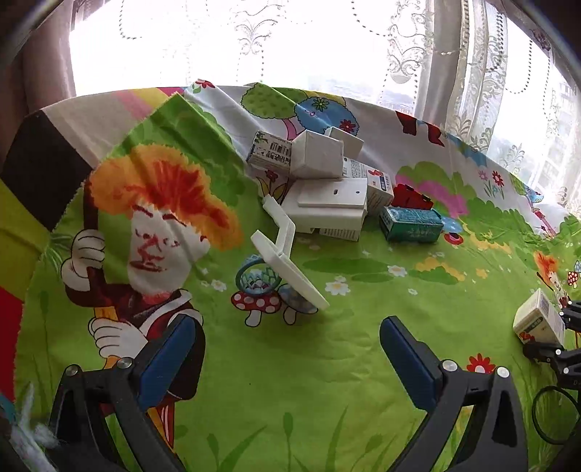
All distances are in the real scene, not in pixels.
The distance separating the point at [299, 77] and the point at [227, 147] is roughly two hundred twenty-three millimetres.
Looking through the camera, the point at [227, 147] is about one hundred ninety-five millimetres away.
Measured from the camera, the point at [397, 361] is eighty-four millimetres away.
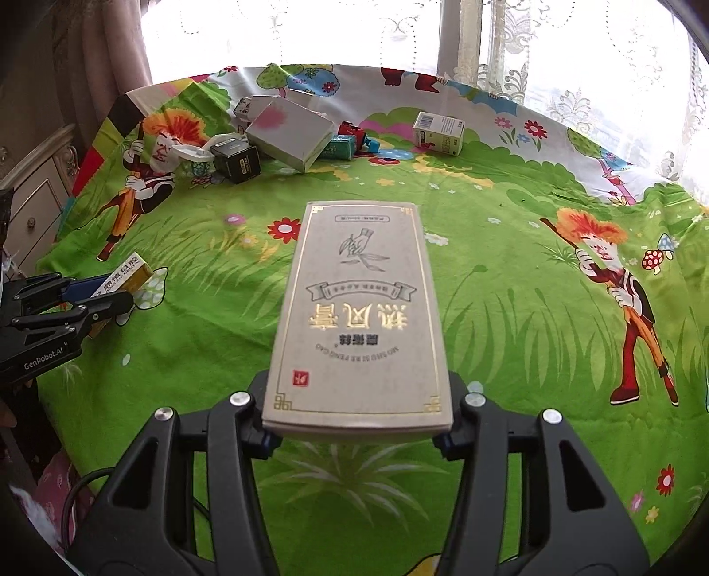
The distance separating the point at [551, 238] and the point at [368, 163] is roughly two hundred thirty-three millimetres.
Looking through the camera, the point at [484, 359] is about one hundred forty-five millimetres away.
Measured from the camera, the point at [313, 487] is one hundred millimetres away.
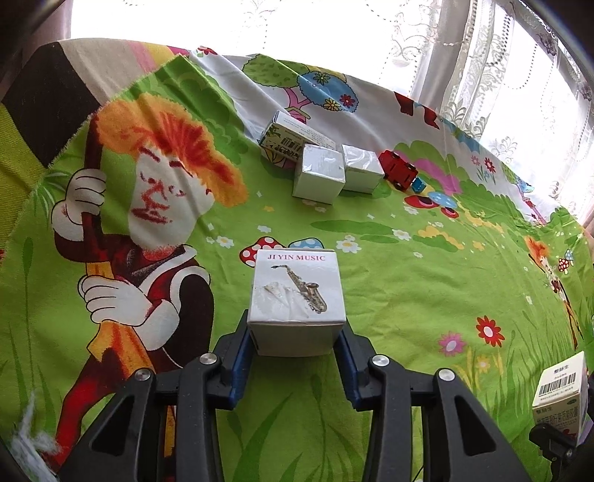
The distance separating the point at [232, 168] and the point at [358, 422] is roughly two hundred millimetres.
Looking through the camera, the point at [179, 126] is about one hundred twenty-seven millimetres away.
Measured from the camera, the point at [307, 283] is ninety-nine millimetres away.
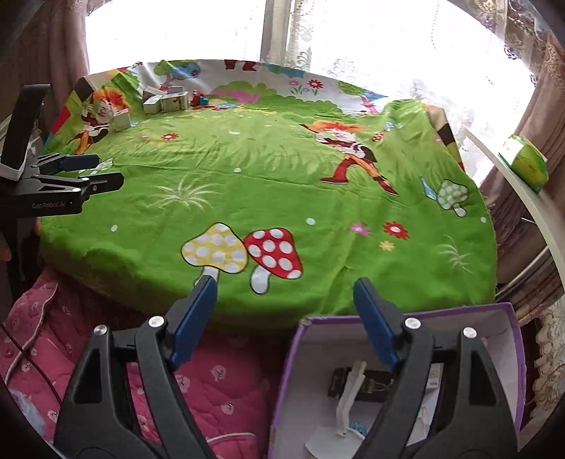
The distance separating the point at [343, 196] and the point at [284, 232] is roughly one hundred one millimetres.
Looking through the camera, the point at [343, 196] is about two hundred seventy-two millimetres away.
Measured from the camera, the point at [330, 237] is two hundred twenty-one millimetres away.
